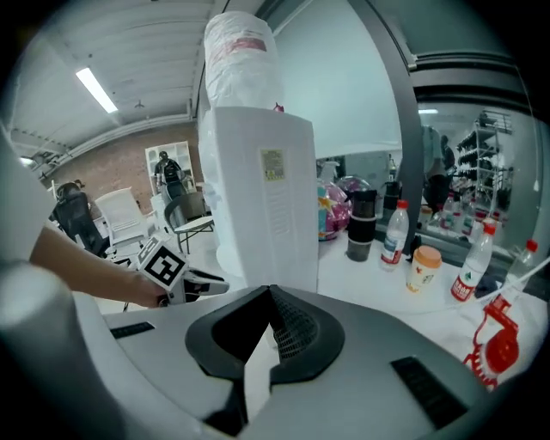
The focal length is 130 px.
Measured from the camera, the farther of the spot at x=271, y=149 and the spot at x=338, y=214 is the spot at x=338, y=214.
The depth of the spot at x=378, y=236 is 0.506 m.
The estimated depth of the spot at x=185, y=119 from the camera is 2.279 m.
The real-world distance between the spot at x=338, y=214 and the spot at x=185, y=119 is approximately 3.828 m.
Of the spot at x=380, y=308 and the spot at x=196, y=247, the lower depth value goes to the spot at x=380, y=308.
Measured from the camera, the spot at x=251, y=209 is 0.277 m away.
Measured point to point, the spot at x=271, y=149 and the spot at x=380, y=308 are 0.543 m apart.
